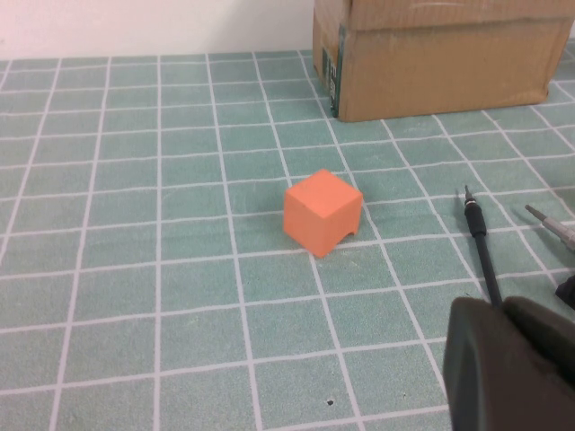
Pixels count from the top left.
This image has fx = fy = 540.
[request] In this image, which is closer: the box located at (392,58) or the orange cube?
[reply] The orange cube
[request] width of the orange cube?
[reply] Roughly 0.050 meters
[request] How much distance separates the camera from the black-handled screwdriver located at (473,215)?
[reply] Roughly 0.374 meters
